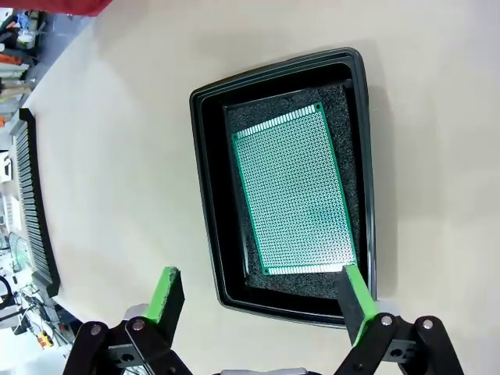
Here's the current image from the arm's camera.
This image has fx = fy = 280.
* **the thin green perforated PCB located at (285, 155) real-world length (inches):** 5
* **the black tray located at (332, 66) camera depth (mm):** 162
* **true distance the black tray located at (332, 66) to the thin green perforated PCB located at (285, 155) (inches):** 3
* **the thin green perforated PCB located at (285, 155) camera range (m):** 0.21
